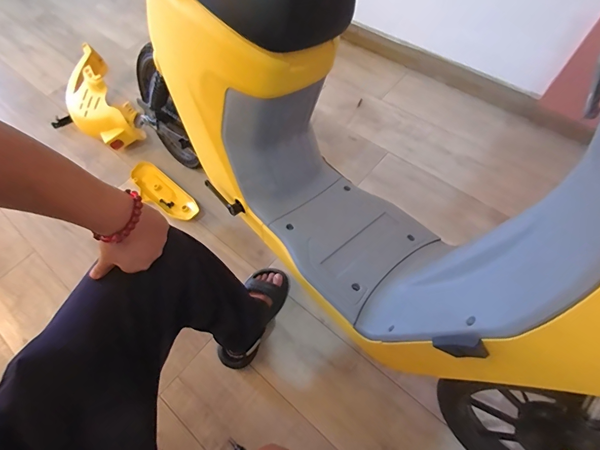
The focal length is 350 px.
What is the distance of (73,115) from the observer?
45.08 inches

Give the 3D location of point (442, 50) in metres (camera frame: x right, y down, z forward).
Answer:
(0.503, -0.620, 1.302)

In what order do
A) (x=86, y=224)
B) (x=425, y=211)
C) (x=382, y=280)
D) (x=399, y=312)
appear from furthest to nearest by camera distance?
(x=425, y=211)
(x=382, y=280)
(x=399, y=312)
(x=86, y=224)

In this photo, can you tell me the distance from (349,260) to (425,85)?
971 millimetres

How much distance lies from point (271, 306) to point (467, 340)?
1.847 ft

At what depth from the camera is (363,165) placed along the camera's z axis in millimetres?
1200

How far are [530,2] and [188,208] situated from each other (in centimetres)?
118.9

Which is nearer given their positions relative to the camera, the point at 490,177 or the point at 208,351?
the point at 208,351

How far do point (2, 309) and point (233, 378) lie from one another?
2.283 ft

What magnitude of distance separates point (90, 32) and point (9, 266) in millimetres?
1134

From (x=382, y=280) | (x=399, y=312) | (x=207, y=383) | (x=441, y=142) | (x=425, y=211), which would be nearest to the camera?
(x=399, y=312)

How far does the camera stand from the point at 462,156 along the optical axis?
1.208 meters

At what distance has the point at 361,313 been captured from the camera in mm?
644

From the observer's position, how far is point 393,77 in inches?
54.67

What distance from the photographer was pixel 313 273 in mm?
678

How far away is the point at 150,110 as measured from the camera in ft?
3.073

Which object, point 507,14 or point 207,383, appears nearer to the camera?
point 207,383

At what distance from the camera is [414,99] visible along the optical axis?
1343 mm

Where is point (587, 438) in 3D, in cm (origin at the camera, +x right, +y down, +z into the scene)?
(38.2, 28.6, 50.6)

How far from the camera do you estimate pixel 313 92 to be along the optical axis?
0.694 m

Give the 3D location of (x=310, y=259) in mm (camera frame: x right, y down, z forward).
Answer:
(20, 69, 702)

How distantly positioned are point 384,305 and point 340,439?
378 mm
